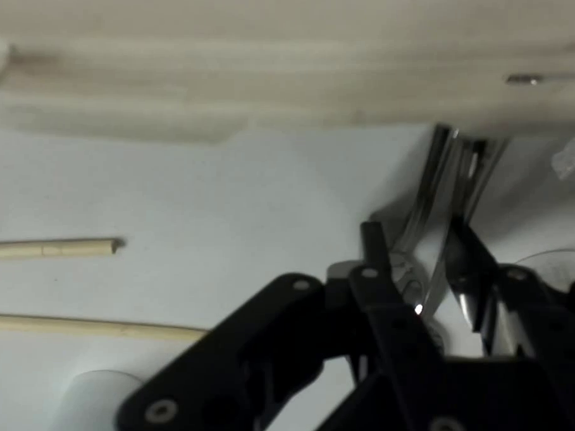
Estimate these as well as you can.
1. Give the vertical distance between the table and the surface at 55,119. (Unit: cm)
About 6.3 centimetres.
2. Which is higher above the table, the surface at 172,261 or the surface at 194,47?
The surface at 194,47.
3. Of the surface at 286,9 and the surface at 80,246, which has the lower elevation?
The surface at 80,246.
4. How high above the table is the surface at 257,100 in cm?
About 6.2 centimetres.
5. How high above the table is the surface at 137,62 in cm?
About 5.7 centimetres.
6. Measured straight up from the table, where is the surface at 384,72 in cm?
About 5.8 centimetres.
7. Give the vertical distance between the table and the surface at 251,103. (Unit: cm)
About 6.3 centimetres.
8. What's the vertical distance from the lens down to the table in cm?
About 12.9 centimetres.
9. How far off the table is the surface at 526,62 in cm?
About 5.7 centimetres.
